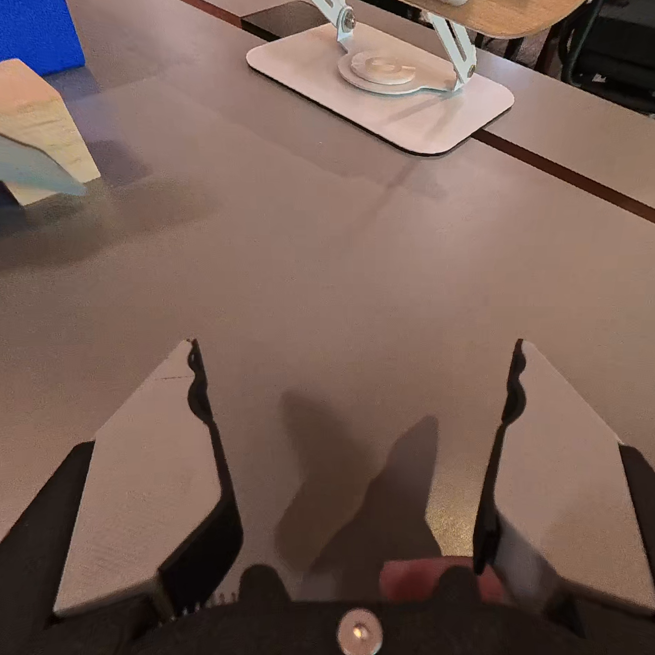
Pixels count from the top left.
the white flat-based stand at (385, 101) observed depth (millimetres) = 368
range to the spot at pixel (161, 616) (millimetres) = 58
real distance the spot at pixel (161, 616) to the white flat-based stand at (385, 101) (millimetres) = 404
sensor-to-spot at pixel (221, 232) distance (millimetres) = 259
the spot at pixel (610, 300)-the spot at pixel (279, 41) closer to camera = spot at pixel (610, 300)
deeper object, the spot at pixel (595, 141) vs the spot at pixel (485, 230) = spot at pixel (595, 141)
